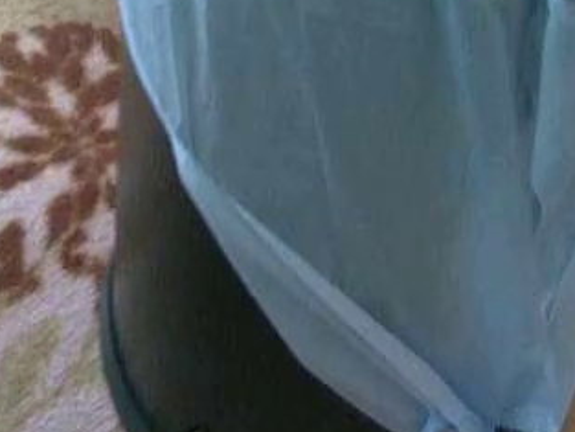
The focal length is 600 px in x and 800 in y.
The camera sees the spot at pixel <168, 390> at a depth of 28.9 cm.
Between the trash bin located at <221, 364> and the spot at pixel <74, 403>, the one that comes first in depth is the trash bin located at <221, 364>.
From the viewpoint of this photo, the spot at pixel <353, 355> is 19.1 cm away.
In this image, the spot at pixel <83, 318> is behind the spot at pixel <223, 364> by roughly 8.7 cm.
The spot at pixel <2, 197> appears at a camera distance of 37.9 cm.
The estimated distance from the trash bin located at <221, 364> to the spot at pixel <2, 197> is 19.7 cm.
